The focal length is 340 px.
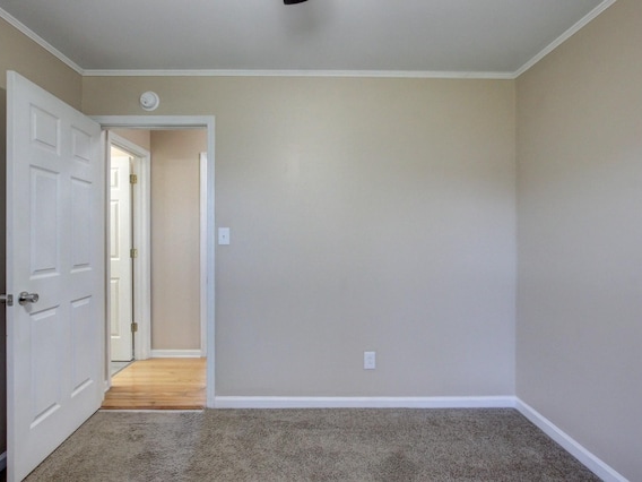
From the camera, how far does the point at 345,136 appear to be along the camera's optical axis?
241 cm

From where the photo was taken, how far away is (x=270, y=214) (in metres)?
2.39

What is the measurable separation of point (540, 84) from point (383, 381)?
88.5 inches

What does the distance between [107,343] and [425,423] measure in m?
2.39

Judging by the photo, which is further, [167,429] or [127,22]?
[167,429]

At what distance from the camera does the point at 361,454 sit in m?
1.91

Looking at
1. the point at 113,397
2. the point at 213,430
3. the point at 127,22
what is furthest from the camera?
the point at 113,397

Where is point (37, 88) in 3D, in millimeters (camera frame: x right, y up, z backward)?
(-1504, 807, -1729)

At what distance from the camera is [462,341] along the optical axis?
8.09 ft

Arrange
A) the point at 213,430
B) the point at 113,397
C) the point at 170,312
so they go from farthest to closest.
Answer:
the point at 170,312, the point at 113,397, the point at 213,430

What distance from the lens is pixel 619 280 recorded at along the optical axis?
5.54 feet

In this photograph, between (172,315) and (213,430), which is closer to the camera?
(213,430)

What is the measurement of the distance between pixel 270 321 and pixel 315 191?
98 centimetres

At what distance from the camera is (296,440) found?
2026mm

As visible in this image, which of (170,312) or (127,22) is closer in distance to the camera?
(127,22)

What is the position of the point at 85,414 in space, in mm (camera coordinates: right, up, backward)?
(-1558, -1144, -2165)

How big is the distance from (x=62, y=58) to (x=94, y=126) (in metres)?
0.44

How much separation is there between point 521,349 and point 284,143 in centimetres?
221

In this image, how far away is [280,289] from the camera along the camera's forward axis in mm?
2395

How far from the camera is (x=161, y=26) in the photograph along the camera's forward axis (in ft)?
6.05

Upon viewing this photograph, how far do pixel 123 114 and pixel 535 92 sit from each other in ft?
9.24

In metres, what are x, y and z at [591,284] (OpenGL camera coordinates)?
(1.44, -0.23, -1.85)

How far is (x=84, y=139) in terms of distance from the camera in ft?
7.00
